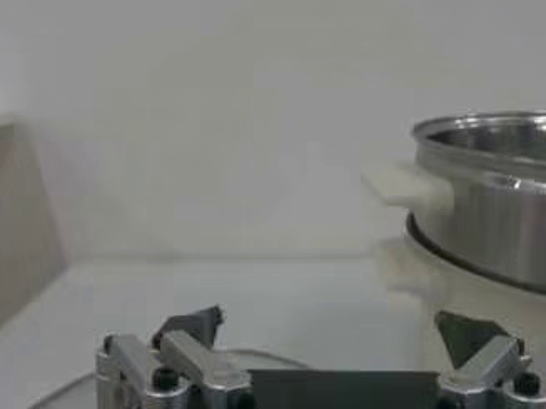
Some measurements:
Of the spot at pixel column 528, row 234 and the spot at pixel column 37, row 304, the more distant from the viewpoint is the spot at pixel column 37, row 304.
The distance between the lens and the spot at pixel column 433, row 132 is 0.44 m.
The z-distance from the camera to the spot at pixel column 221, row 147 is 0.73 m.
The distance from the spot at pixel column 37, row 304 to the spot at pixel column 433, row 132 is 0.51 m.
